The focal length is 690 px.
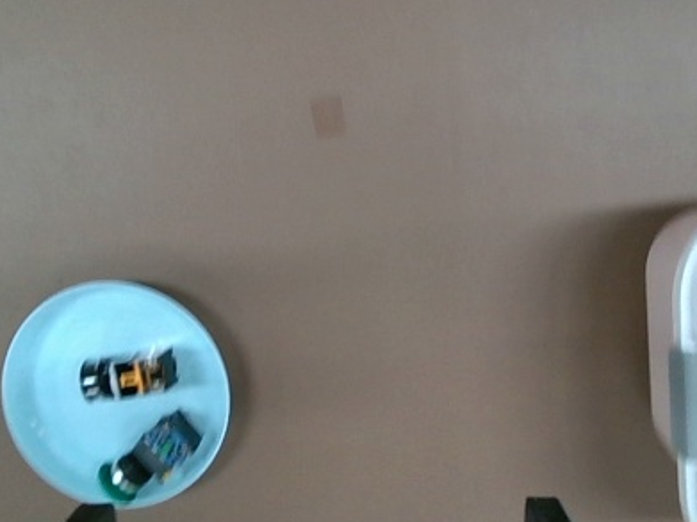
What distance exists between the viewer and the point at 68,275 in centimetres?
56.5

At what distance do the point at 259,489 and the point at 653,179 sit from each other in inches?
15.72

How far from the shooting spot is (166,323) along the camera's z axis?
1.836 feet

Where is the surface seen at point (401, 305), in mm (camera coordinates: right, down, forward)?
(42, 35, 544)

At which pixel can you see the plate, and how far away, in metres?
[61, 350], 0.573 metres

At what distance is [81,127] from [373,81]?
23.3 centimetres

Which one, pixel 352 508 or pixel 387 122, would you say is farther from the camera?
pixel 352 508

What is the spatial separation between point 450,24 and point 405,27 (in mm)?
33

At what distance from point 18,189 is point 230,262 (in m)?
0.18

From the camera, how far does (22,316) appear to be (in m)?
0.57

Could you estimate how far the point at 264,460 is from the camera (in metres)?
0.57

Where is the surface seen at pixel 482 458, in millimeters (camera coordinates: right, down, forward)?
(108, 159, 556)

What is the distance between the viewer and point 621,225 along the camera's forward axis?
521 mm

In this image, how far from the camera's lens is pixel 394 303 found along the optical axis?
0.55m

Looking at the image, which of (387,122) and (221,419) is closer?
(387,122)

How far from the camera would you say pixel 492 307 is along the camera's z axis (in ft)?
1.76

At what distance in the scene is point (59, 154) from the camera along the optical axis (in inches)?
21.71
